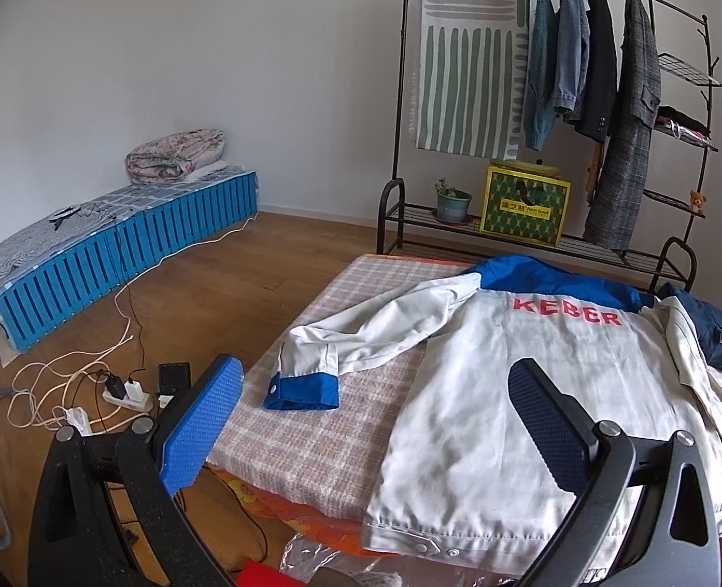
* **the checked bed cover at (330, 431) camera range (cm):** 38.9
* **the blue cuff at (301, 394) camera distance (cm):** 41.1
* **distance between the blue cuff at (301, 394) and the jacket at (470, 400) (cm):** 23.1
* **relative depth the spot at pixel (285, 356) wrt the spot at pixel (547, 498) (cm):** 21.3
